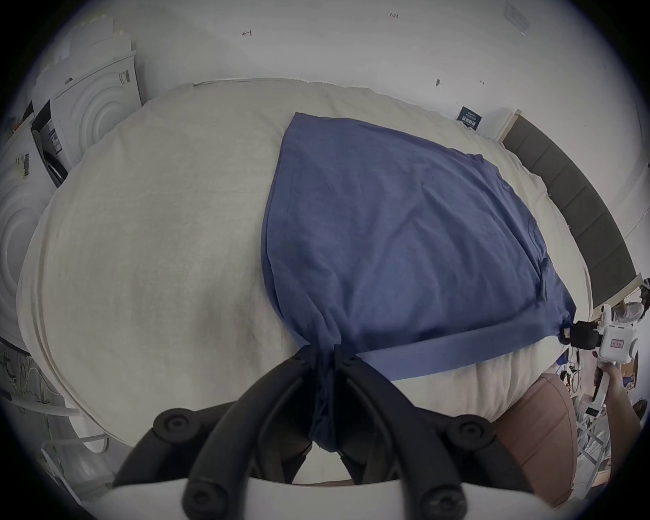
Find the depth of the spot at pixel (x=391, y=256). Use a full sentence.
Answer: The range from the camera to the spot at pixel (x=391, y=256) is 20.5 centimetres.
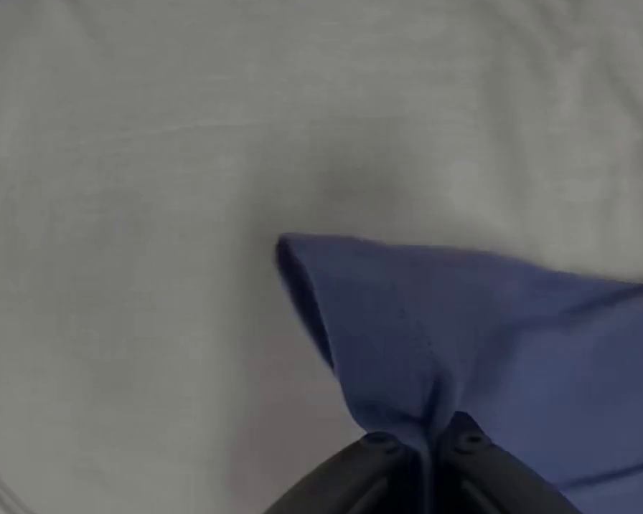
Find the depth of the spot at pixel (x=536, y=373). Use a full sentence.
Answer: The range from the camera to the spot at pixel (x=536, y=373) is 17.3 centimetres.
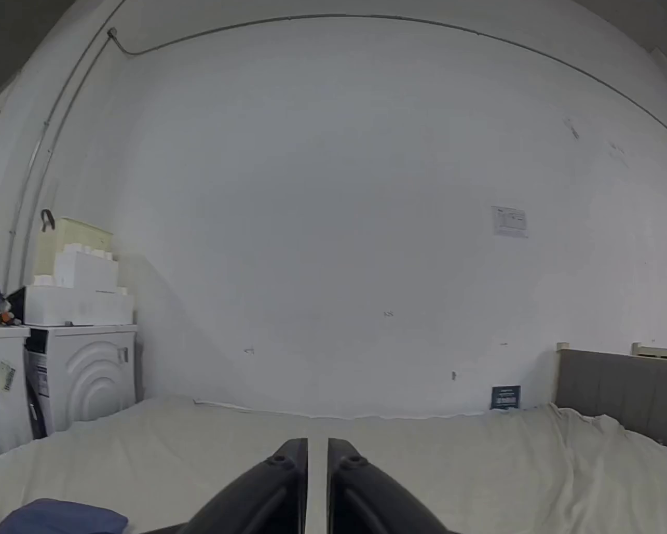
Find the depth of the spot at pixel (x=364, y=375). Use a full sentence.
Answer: The range from the camera to the spot at pixel (x=364, y=375) is 126.5 centimetres.
